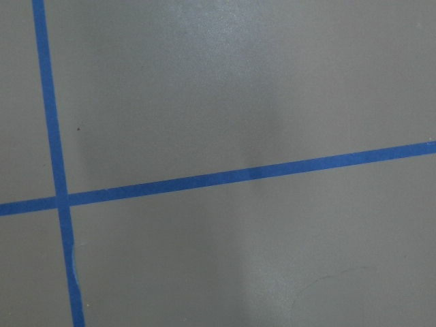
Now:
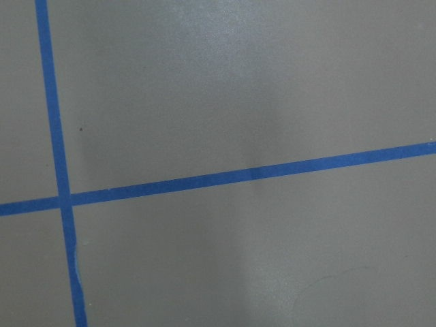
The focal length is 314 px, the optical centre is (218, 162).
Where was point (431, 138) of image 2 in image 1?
[430, 138]
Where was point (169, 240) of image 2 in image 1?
[168, 241]
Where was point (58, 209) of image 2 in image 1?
[56, 209]
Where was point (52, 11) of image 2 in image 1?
[49, 10]
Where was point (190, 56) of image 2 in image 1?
[188, 56]
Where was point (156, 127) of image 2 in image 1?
[154, 126]
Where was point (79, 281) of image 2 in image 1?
[77, 282]
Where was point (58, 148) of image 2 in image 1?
[55, 148]
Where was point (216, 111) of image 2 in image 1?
[214, 110]
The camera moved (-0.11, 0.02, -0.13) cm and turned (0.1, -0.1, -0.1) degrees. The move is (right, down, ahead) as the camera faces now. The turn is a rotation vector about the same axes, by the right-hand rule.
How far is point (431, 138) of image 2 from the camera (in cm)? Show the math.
In image 1: (430, 138)
Lens distortion: small
With the camera's turn undone = (430, 138) rotated by (-0.1, 0.1, 0.1) degrees = (431, 139)
Disparity in y = 139 - 138 = 1 px, too small to triangulate
Depth by eye ≈ 26.7 cm
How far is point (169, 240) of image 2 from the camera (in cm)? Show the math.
In image 1: (168, 241)
Lens distortion: small
With the camera's turn undone = (168, 241) rotated by (-0.1, 0.1, 0.1) degrees = (168, 241)
Disparity in x = 168 - 169 = -1 px, too small to triangulate
Depth by eye ≈ 26.6 cm
